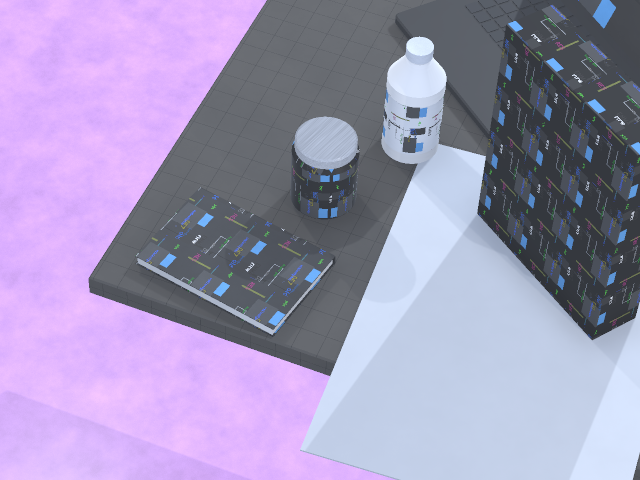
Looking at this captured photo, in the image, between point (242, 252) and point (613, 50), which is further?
point (613, 50)

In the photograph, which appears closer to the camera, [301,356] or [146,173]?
[301,356]

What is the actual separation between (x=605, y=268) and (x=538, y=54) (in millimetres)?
227

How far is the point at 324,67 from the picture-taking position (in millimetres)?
2146

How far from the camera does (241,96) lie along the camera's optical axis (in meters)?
2.11

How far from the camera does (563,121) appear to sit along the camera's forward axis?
69.43 inches

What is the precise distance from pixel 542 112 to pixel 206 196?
40.6 cm

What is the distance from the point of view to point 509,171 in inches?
74.69

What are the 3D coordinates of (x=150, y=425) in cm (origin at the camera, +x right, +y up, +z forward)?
(-24.7, -27.1, 262.8)

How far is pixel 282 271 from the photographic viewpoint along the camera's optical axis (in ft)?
6.30

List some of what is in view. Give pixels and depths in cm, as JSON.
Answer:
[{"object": "book", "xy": [236, 261], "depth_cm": 192.8}, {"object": "bottle", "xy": [414, 104], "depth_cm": 197.4}]

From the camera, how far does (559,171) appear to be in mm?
1808

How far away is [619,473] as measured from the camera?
178.2cm

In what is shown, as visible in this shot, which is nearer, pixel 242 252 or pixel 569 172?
pixel 569 172

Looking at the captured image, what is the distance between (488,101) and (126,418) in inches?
32.84

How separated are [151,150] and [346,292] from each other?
1125mm

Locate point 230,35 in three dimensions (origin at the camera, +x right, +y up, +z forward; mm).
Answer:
(-158, 361, 3173)

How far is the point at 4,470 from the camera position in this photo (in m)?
2.57
